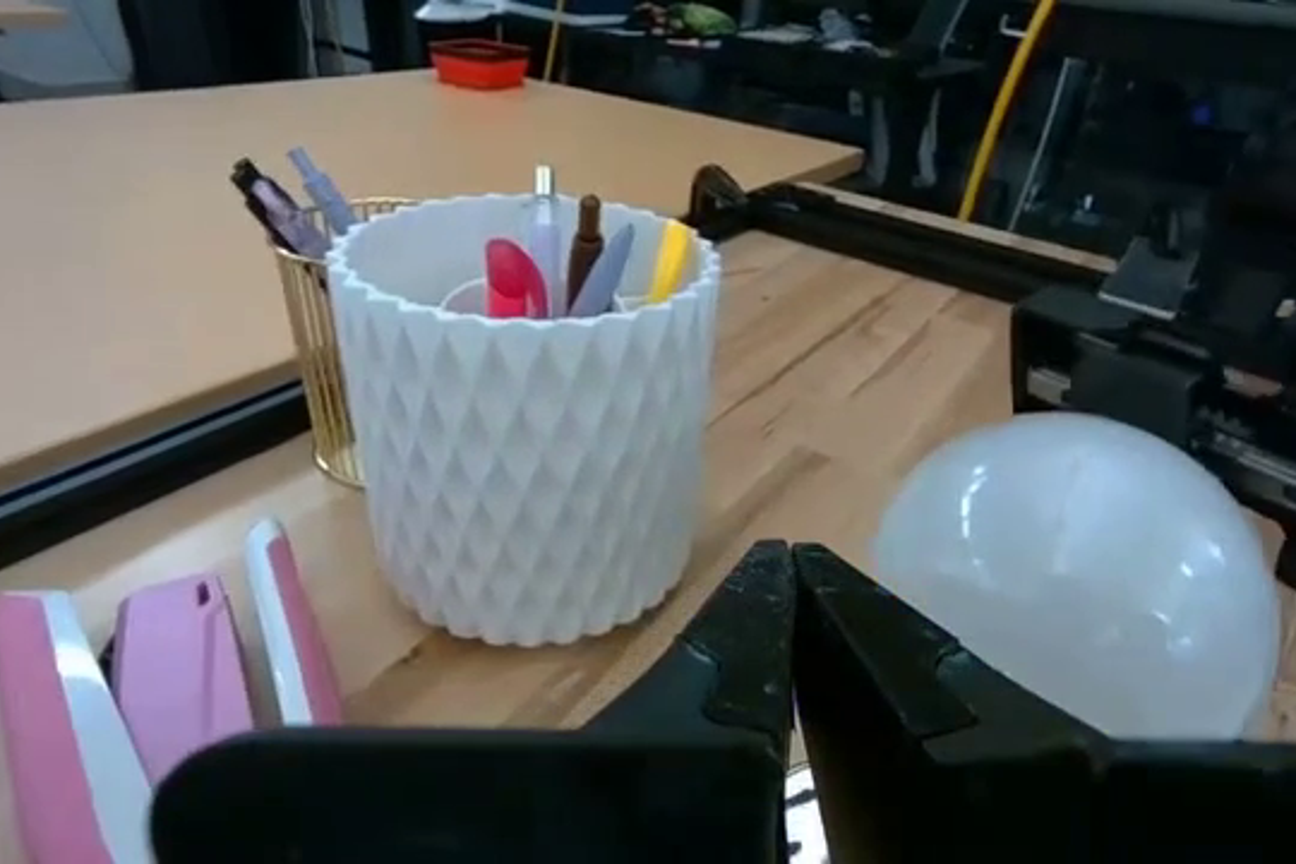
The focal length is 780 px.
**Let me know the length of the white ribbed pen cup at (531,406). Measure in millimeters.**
157 mm.

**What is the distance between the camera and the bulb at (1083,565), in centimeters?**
12.9 cm.

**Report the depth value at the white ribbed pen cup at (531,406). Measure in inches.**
8.2 in.

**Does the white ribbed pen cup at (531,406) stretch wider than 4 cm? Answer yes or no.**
Yes.

